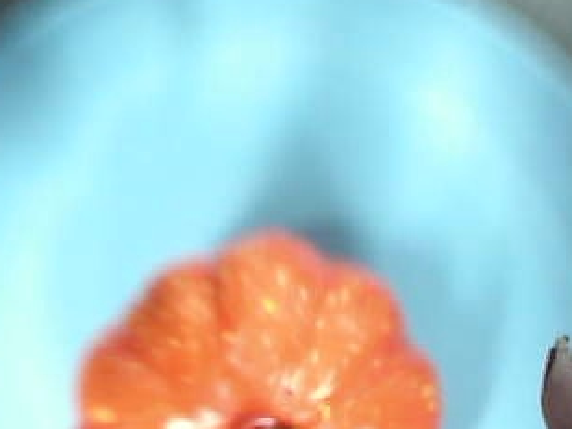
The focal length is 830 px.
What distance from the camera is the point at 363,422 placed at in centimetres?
15.9

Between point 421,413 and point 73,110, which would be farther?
point 73,110

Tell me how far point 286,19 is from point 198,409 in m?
0.106

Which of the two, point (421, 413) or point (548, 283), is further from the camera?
point (548, 283)

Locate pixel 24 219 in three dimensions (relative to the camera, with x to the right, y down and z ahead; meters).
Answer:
(-0.069, 0.001, 0.219)

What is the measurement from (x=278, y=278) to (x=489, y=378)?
0.079 metres

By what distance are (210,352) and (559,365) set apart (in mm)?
64

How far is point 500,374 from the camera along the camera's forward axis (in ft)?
0.701

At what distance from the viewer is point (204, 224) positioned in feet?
0.726

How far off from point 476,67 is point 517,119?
1.6cm

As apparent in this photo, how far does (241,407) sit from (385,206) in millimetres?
80

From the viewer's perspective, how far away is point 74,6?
0.674ft

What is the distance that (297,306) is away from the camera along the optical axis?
0.161 m

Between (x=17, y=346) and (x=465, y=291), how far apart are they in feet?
0.385

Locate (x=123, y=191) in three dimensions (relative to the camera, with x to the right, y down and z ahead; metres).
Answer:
(-0.044, -0.006, 0.222)

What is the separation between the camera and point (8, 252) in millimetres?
218

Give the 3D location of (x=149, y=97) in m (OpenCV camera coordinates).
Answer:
(-0.037, -0.032, 0.222)

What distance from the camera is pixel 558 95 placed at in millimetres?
201

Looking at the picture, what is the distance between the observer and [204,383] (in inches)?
6.26

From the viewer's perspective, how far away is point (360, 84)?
0.723 ft

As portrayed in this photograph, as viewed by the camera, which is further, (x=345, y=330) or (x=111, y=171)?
(x=111, y=171)
